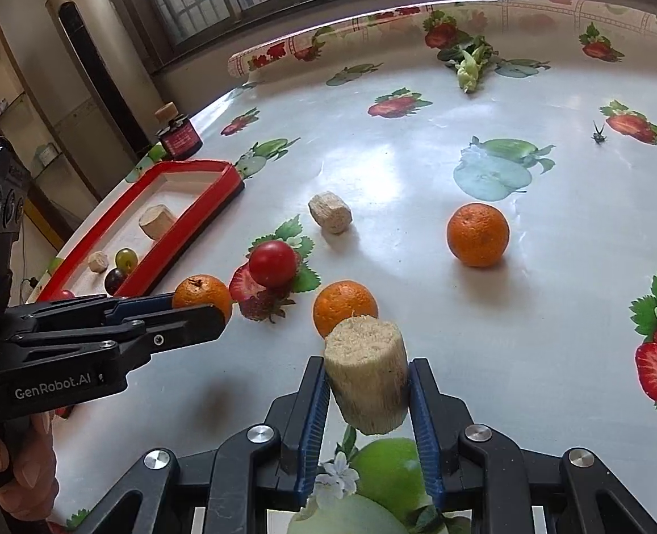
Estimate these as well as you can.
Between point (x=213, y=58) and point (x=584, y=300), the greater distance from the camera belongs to point (x=213, y=58).
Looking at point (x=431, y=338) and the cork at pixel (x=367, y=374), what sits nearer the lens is the cork at pixel (x=367, y=374).
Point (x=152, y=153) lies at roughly 52.8 centimeters from the camera.
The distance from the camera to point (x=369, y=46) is 51.5 centimeters.
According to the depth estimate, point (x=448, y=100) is 34.1 centimeters from the camera.
